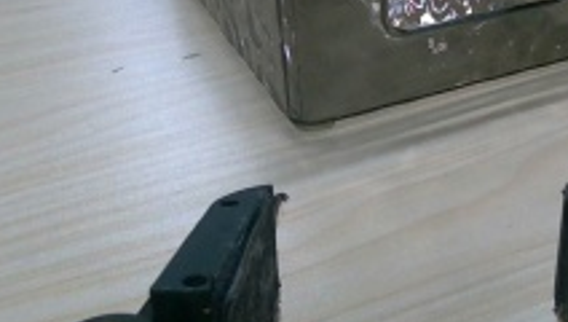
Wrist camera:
Quick sanity check: pixel (403,154) more than 18 inches out from the camera?
1) No 2) Yes
-> 1) No
Seen from the camera, which is farther off, pixel (320,197) or pixel (266,277)?
1) pixel (266,277) 2) pixel (320,197)
-> 2) pixel (320,197)
If I'm looking through this camera, how far away is pixel (218,73)?
1) 7.5 inches 2) 5.3 inches 3) 10.5 inches
-> 3) 10.5 inches
How far back from the lens is pixel (344,159)?
1) 12.3 inches 2) 18.4 inches 3) 8.2 inches 4) 5.5 inches
-> 3) 8.2 inches
the depth at pixel (36,175)?
1) 8.6 inches 2) 16.9 inches
-> 1) 8.6 inches
